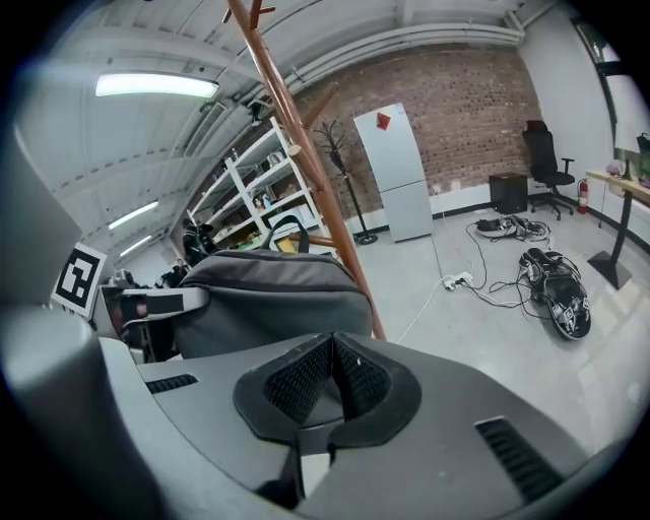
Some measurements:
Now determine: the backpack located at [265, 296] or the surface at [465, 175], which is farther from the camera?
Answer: The farther one is the surface at [465, 175].
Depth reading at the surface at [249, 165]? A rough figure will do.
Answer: That's 2.0m.
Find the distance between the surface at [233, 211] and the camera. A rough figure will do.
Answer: Depth: 2.8m.
